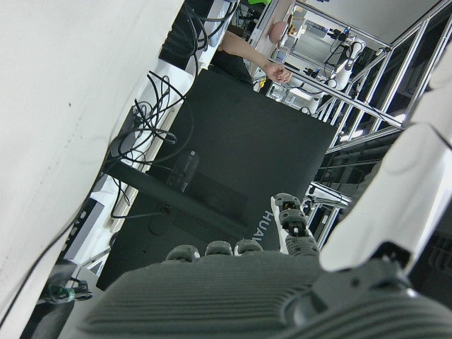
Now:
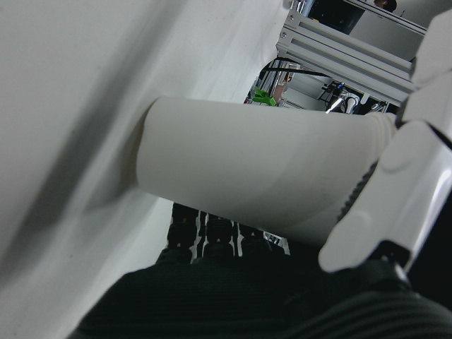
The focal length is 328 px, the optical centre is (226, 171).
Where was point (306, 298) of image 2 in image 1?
on the gripper
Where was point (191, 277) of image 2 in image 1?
on the gripper
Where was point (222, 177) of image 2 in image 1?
out of view
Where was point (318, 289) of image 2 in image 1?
on the gripper
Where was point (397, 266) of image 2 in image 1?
on the gripper
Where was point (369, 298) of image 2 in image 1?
on the gripper
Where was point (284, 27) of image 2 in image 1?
out of view
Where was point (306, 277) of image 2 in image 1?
on the gripper
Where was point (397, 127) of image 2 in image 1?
on the gripper
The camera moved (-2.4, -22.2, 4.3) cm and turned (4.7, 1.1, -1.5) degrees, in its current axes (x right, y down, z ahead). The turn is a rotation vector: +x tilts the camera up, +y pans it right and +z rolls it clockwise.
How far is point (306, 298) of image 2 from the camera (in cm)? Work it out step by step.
Match in image 1: it moves with the camera, so can't triangulate
Depth by eye ≈ 8.3 cm
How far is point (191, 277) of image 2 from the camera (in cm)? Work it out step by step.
Match in image 1: it moves with the camera, so can't triangulate
Depth by eye ≈ 9.2 cm
